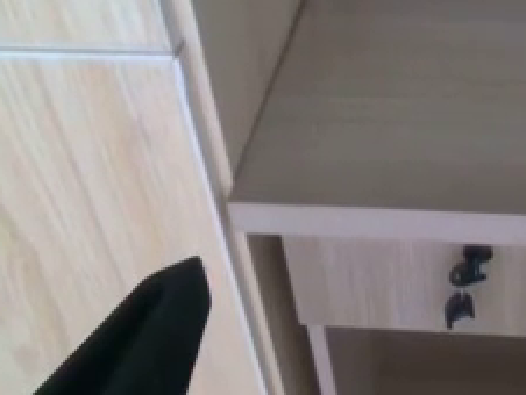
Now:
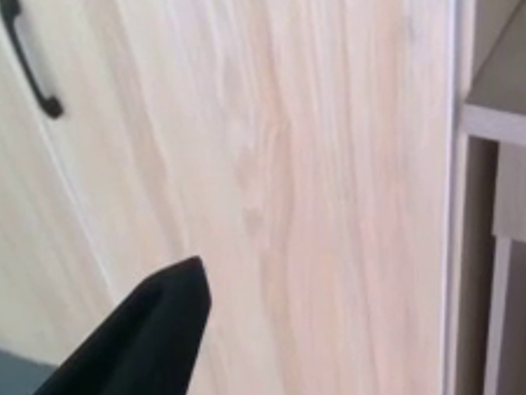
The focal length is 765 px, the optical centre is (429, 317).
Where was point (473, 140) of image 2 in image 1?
[252, 238]
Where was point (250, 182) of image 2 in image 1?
[8, 318]
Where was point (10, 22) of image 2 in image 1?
out of view
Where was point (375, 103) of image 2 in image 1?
[127, 216]
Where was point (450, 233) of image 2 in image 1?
[253, 333]
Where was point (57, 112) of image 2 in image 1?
out of view
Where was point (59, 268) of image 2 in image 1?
out of view
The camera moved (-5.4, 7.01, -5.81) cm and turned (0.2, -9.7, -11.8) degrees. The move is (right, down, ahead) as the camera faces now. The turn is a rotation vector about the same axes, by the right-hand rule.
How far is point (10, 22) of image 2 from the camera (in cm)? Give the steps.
In image 1: out of view, so can't triangulate
Depth ≈ 62.6 cm
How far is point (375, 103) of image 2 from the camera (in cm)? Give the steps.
In image 1: (127, 216)
Lens distortion: small
Without the rotation = (127, 216) rotated by (-0.2, 9.7, 11.8) degrees = (293, 180)
Disparity in x = 293 - 375 = -82 px
Pixels from centre = 293 - 429 = -136 px
Depth = (focal length · move right - pixels from centre · move ahead) / disparity = (765 · (-5.4) - (-136) · (-5.81)) / (-82) = (-4131 - 790.16) / (-82) = -4921.16 / (-82) = 60.0 cm
